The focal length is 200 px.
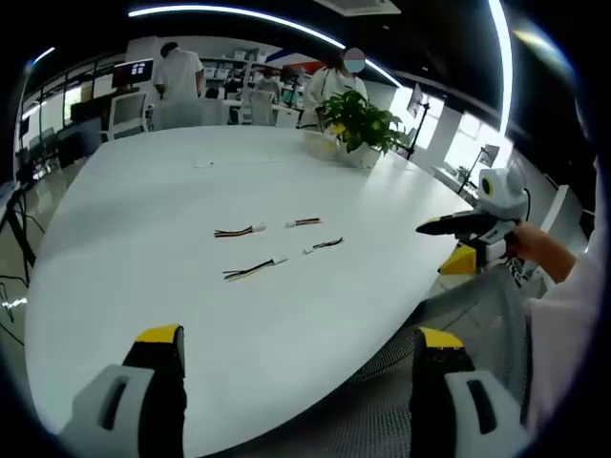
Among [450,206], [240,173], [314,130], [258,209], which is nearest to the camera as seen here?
[258,209]

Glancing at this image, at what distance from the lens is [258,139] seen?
32.35 inches

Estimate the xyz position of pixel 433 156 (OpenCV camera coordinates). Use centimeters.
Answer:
(334.5, -203.3, 409.7)

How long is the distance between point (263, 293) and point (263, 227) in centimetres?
14.0

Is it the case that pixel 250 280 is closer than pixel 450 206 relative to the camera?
Yes

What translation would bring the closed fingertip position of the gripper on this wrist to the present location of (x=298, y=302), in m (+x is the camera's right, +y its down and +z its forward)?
(-0.005, 0.039, 0.134)

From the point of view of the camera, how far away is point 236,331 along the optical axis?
0.20 metres

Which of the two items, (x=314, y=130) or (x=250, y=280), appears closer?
(x=250, y=280)

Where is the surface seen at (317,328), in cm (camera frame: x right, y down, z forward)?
(1.7, 11.7, 23.5)

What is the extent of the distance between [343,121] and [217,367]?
2.762 feet

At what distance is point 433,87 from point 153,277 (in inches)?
239.87

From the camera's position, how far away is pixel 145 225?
0.914ft

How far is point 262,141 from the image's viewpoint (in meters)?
0.81

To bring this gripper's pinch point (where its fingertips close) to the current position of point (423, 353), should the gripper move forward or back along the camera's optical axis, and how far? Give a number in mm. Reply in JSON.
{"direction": "back", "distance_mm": 51}

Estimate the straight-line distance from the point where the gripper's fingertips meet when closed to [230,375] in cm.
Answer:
12.7

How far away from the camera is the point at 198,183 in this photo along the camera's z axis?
422mm

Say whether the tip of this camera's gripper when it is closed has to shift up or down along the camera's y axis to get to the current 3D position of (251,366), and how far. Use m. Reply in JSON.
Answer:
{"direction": "down", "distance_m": 0.090}

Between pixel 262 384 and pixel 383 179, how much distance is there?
86.3 cm

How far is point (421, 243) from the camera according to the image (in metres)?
0.47

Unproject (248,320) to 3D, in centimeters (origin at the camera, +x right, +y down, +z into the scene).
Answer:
(-6.7, 10.1, 22.0)

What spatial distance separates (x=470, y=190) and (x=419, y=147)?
248.0cm

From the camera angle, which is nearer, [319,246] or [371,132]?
[319,246]

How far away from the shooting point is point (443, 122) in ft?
11.72

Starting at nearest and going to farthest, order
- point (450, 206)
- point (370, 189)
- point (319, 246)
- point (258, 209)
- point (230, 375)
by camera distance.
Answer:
point (230, 375)
point (319, 246)
point (258, 209)
point (370, 189)
point (450, 206)

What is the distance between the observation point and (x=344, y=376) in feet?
0.62

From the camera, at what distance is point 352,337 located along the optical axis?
0.23 metres

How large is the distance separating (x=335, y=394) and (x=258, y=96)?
3068 millimetres
